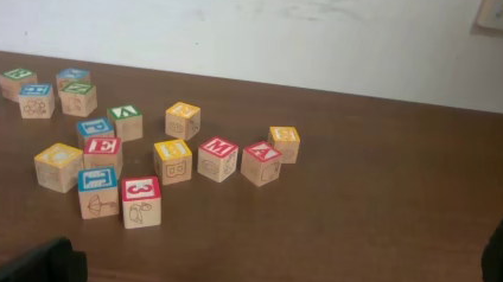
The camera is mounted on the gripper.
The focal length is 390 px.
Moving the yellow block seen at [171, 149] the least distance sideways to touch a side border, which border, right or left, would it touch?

Left

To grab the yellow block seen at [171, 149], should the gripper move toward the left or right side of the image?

Left

